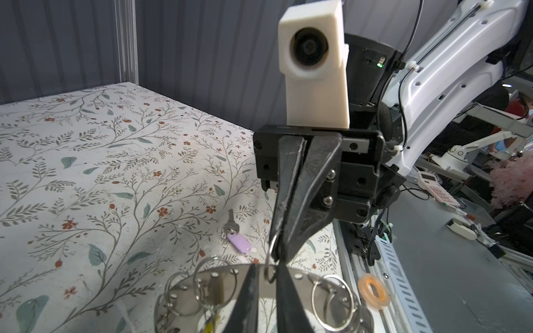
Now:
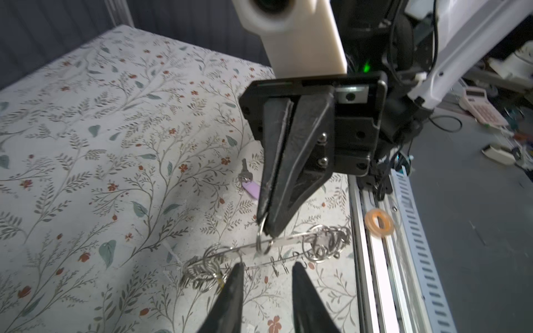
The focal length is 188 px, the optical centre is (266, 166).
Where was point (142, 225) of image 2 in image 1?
[94, 276]
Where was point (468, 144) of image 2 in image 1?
[434, 218]
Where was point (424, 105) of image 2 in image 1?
[399, 172]
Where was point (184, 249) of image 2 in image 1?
[144, 314]
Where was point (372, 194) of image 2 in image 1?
[362, 259]
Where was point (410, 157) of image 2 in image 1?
[390, 225]
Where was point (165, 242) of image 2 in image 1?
[121, 303]
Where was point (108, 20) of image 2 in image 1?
[116, 77]
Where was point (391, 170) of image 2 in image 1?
[375, 235]
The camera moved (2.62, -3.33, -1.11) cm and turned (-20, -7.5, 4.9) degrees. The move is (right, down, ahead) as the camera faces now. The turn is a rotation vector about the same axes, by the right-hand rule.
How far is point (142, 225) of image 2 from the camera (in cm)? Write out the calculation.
In image 1: (94, 276)
Lens distortion: small, but non-square pixels can throw off triangulation
Estimated depth ≈ 27.4 cm
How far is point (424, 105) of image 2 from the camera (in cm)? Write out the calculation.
In image 1: (399, 172)
Lens distortion: small
Without the rotation = (399, 172) rotated by (20, 7.5, -4.9) degrees = (448, 86)
Disparity in x = 448 − 424 = 24 px
Pixels from centre = 448 − 266 = 182 px
Depth = (focal length × move right − pixels from centre × move ahead) / disparity = (188 × 2.62 − 182 × (-1.11)) / 24 = (492.56 − (-202.02)) / 24 = 694.58 / 24 = 28.9 cm
